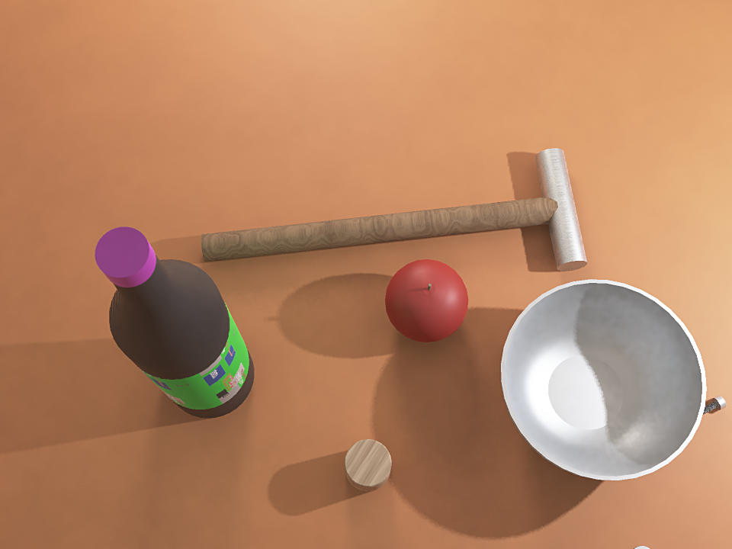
Input: If you measured from the camera, would the cylinder seen at (367, 465) or the bottle seen at (174, 325) be closer? Tell me briefly.
Output: Looks like the bottle.
Input: From the surface at (334, 448), how far is the hammer seen at (425, 224)? Answer in a sentence.
Output: It's about 8 in.
Input: Find the distance between the bowl seen at (603, 380) and the surface at (319, 242). Tell me briefly.
Output: Estimated: 11 in.
